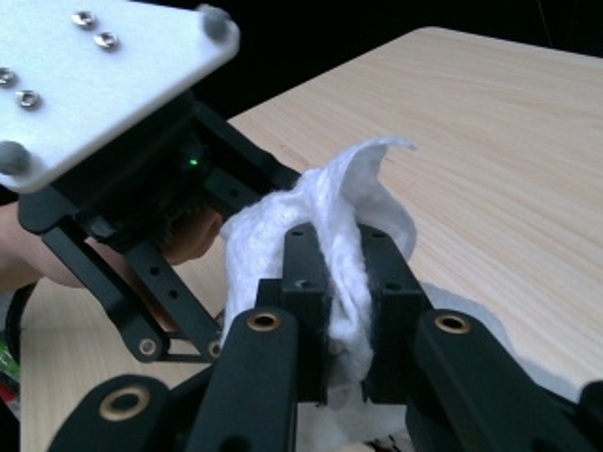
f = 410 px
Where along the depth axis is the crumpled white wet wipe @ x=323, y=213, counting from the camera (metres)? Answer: ~0.094 m
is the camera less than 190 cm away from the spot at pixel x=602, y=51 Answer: Yes
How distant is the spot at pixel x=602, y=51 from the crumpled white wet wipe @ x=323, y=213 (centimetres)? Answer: ~169.4 cm
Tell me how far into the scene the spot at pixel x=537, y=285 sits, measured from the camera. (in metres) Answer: ~0.251 m
